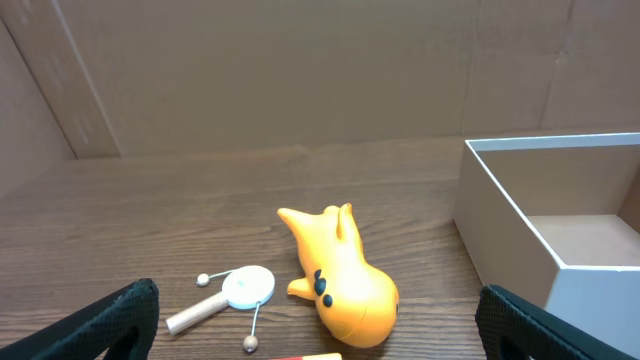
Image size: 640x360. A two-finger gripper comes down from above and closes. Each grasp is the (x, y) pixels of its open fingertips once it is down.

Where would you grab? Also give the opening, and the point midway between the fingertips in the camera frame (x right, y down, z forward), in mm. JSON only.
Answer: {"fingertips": [[239, 264], [260, 323]], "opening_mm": 81, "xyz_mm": [-71, 107, 316]}

